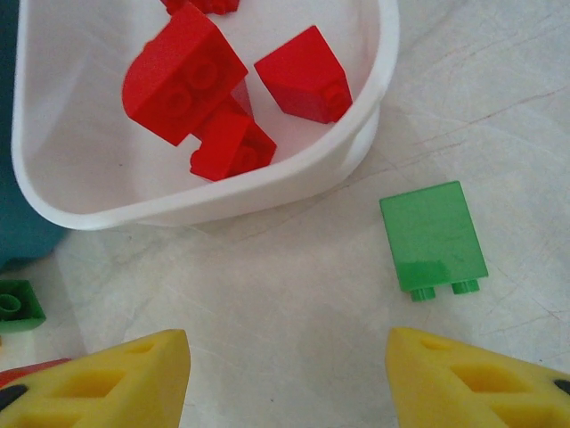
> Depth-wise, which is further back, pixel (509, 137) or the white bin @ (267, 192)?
pixel (509, 137)
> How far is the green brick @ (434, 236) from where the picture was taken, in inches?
5.3
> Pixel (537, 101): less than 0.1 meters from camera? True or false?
False.
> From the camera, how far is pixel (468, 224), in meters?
0.132
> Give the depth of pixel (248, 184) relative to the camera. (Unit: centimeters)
10.9
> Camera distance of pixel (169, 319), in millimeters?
183
